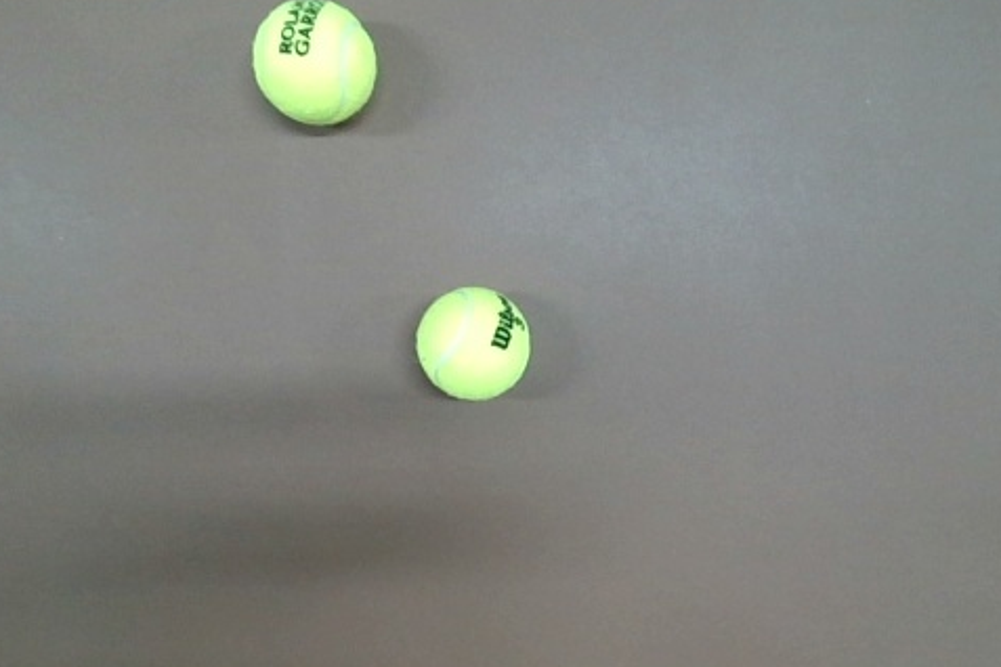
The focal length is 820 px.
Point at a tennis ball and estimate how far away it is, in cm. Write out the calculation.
Position in the image: (313, 57)
Edges: (252, 61), (376, 61)
Apparent span = 376 - 252 = 124 px
Actual span: about 6.8 cm
Distance from the camera = focal length * actual span / apparent span = 820 * 6.8 / 124 = 45.0 cm
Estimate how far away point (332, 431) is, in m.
0.534
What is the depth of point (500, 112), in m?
0.501
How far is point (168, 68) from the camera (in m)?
0.496
